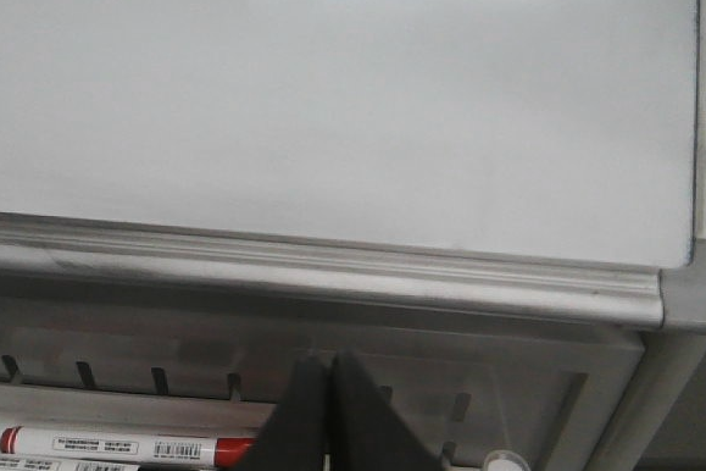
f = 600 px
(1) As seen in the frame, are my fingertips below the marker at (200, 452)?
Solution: No.
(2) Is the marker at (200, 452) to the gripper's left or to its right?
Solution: Left, no doubt.
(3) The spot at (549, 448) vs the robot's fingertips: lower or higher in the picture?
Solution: In the picture, the spot at (549, 448) appears lower than the robot's fingertips.
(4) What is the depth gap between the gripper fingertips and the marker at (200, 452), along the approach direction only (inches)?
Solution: About 6.2 inches.
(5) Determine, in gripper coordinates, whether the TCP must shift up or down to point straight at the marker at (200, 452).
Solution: Go down.
